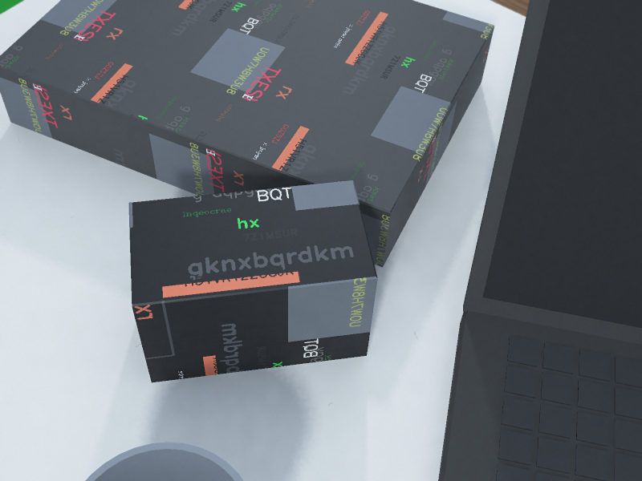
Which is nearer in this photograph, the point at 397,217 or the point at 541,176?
the point at 541,176

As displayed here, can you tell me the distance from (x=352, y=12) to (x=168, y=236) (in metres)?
0.236

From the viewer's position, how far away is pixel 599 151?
1.443 ft

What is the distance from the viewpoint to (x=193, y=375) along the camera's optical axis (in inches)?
18.15

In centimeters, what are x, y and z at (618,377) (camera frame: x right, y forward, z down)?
(15.8, 45.6, 7.3)

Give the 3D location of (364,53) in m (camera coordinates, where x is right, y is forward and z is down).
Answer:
(0.028, 0.554, -0.121)

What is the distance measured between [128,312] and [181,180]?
9.6 cm

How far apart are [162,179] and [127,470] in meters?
0.234

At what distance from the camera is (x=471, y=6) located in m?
0.672

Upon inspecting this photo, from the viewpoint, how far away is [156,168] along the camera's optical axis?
0.541 meters

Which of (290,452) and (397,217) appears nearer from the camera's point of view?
(290,452)

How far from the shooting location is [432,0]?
0.675 metres

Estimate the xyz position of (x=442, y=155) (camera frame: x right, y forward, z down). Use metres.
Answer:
(0.081, 0.571, -0.056)

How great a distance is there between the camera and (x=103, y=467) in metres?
0.348

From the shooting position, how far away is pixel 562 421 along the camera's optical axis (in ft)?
1.443

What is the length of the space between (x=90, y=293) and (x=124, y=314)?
0.085 ft

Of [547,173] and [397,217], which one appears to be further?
[397,217]

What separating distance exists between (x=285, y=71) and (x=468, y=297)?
184mm

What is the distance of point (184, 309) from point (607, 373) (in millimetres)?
226

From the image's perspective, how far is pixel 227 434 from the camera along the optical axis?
44.4 cm

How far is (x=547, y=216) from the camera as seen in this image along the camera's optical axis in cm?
45.5
